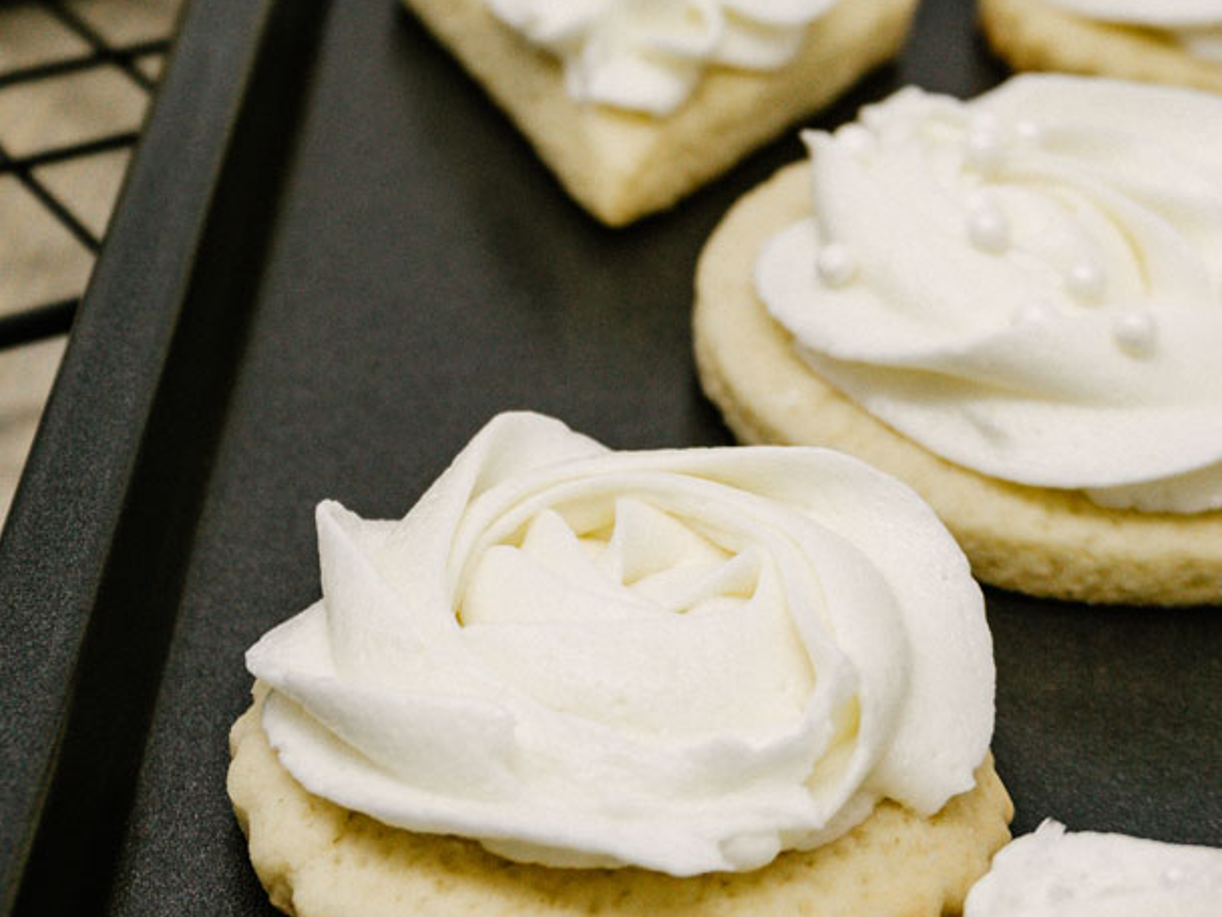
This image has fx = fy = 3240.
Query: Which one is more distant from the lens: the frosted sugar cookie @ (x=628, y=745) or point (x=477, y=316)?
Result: Point (x=477, y=316)
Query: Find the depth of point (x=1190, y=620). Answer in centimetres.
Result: 30.7 cm
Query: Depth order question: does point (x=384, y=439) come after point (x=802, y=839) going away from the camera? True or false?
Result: True
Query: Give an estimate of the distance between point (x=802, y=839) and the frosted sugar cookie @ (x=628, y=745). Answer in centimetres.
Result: 1.8 cm
